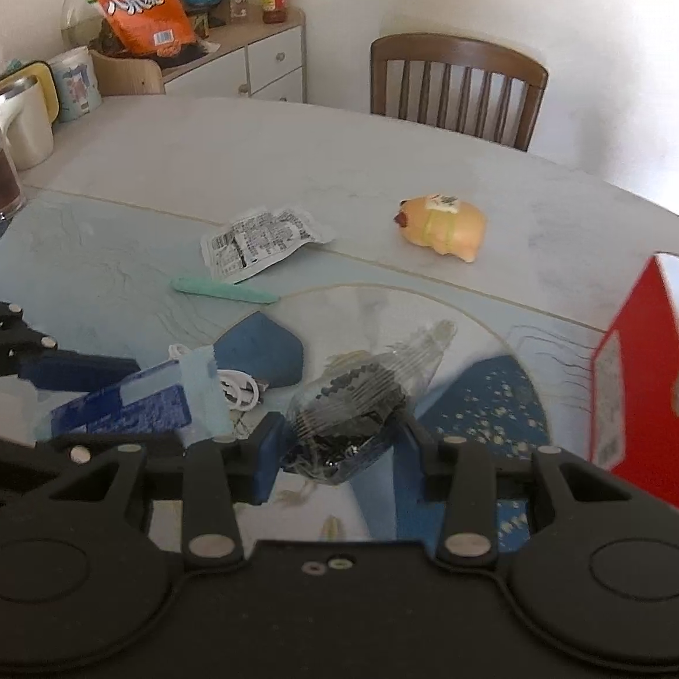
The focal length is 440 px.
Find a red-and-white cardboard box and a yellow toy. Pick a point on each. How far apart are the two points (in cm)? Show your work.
Red-and-white cardboard box: pixel (637, 348), depth: about 21.5 cm
Yellow toy: pixel (446, 225), depth: about 33.6 cm
Gap in the image plane: about 13.1 cm
Depth gap = 33.6 - 21.5 = 12.1 cm
Straight-line distance = sqrt(gap in the image plane^2 + depth gap^2) = sqrt(13.1^2 + 12.1^2) = 17.8 cm
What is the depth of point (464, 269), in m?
0.355
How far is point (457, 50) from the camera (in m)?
0.889
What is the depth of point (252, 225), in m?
0.363
